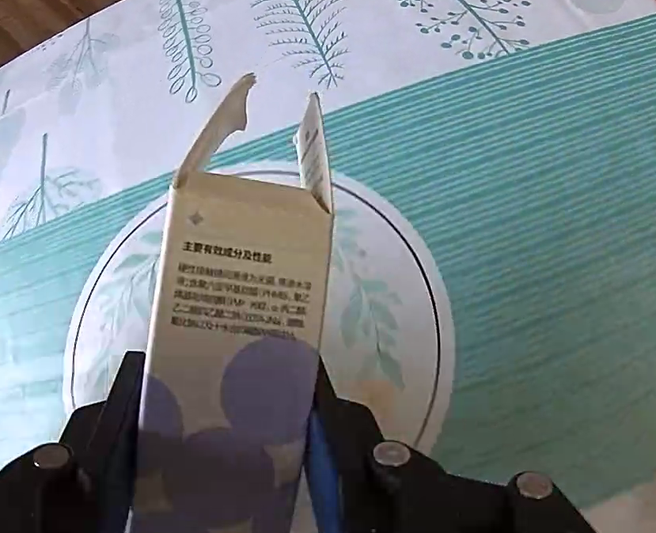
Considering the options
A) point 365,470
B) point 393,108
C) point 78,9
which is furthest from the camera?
point 78,9

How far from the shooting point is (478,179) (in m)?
0.23

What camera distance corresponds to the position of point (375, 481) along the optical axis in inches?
3.06

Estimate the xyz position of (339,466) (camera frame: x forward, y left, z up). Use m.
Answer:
(0.081, -0.003, -0.035)

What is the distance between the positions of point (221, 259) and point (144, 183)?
0.683 feet

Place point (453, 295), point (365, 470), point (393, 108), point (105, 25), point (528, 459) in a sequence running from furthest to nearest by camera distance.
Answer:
point (105, 25)
point (393, 108)
point (453, 295)
point (528, 459)
point (365, 470)

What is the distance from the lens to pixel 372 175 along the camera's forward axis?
0.24 metres

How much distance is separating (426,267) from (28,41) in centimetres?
85.9

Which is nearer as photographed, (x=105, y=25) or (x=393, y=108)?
(x=393, y=108)

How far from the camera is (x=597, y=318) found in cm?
19.5

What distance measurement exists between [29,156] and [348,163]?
245 millimetres

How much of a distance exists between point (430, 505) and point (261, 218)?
0.06 metres

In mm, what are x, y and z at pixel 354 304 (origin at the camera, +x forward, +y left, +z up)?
(222, -12, -17)

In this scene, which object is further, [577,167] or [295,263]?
[577,167]

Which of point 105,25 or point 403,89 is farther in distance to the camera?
point 105,25

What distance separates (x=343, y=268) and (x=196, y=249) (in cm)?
14.2

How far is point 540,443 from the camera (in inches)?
7.20

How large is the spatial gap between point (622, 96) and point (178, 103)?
27.3 centimetres

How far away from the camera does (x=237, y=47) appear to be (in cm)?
29.9

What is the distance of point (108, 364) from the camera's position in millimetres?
236

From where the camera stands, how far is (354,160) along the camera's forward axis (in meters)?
0.25

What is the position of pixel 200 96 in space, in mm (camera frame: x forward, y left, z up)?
(290, 79, 109)

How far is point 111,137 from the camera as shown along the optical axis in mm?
297
